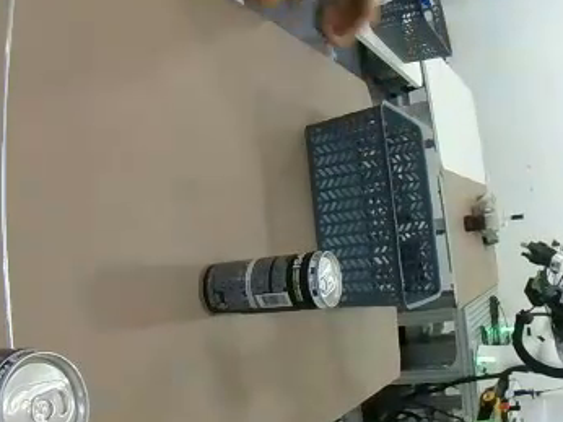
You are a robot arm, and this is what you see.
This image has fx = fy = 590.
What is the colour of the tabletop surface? The tabletop surface is brown.
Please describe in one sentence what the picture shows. The picture, which appears turned on its side, shows a brown tabletop with drink cans and a perforated plastic basket, with further equipment in the background.
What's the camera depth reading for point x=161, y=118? 0.60 meters
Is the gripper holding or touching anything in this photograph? No gripper is clearly visible in the photograph, and nothing is plainly being held.
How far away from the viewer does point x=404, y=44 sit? 1.60 meters
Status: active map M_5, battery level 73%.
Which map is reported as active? The active map is M_5.
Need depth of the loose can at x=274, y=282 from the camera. 0.55 meters
